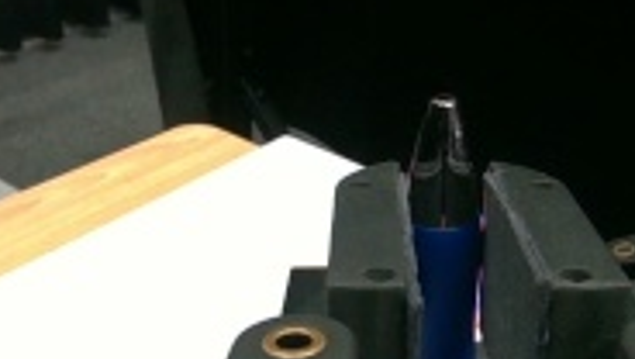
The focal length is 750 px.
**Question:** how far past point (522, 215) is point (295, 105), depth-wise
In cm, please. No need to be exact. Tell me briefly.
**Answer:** Point (295, 105) is more remote from the camera than point (522, 215) by 136cm.

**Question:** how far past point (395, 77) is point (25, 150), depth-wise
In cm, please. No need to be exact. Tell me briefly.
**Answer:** Point (25, 150) is more remote from the camera than point (395, 77) by 79cm.

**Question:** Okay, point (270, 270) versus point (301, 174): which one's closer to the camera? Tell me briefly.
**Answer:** Looking at point (270, 270) and point (301, 174), what sits nearer the lens is point (270, 270).

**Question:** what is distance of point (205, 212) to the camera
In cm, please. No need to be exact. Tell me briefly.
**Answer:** Seen from the camera, point (205, 212) lies at a depth of 49cm.

